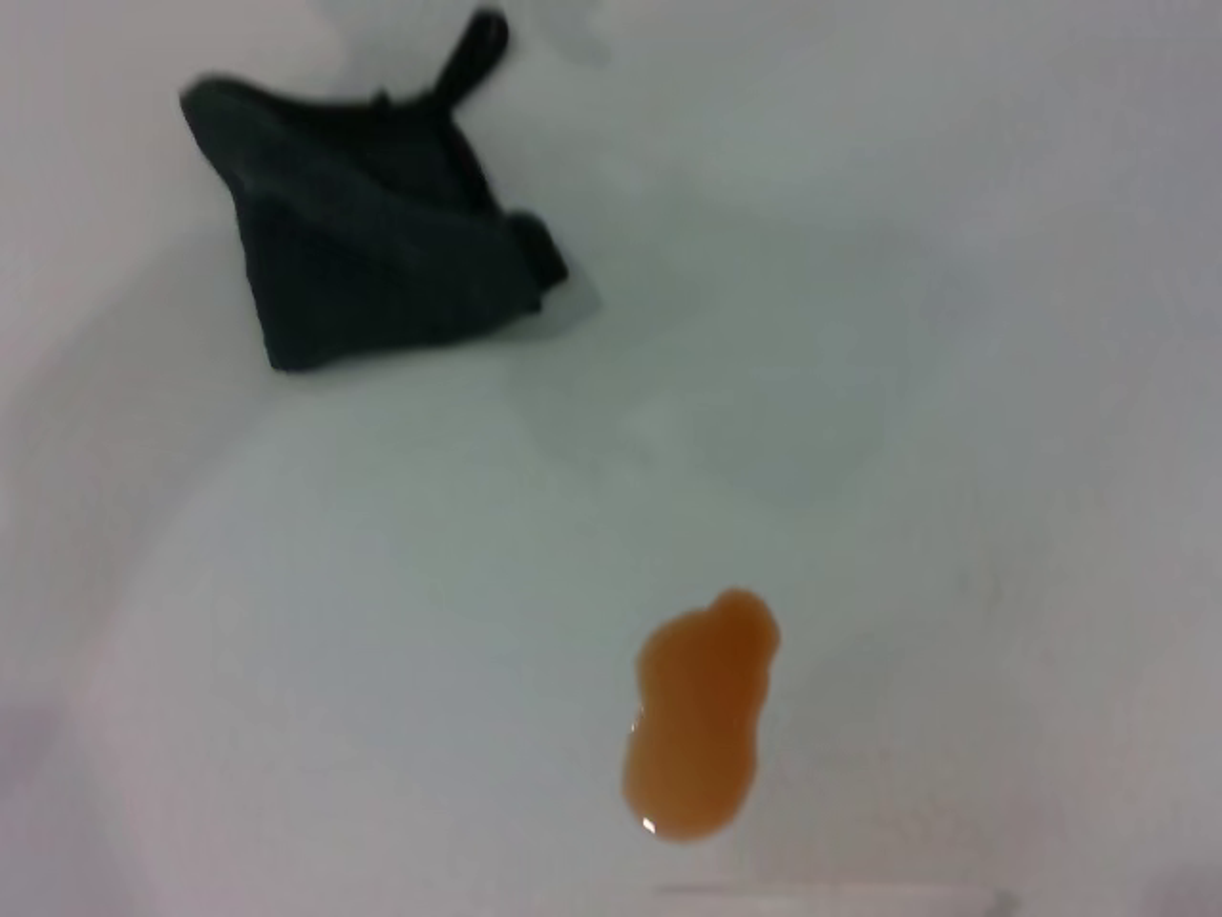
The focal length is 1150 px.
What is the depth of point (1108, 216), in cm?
37.7
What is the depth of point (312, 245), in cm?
37.6
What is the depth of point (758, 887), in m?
0.301
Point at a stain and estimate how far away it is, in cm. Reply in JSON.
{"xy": [701, 667], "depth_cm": 32.6}
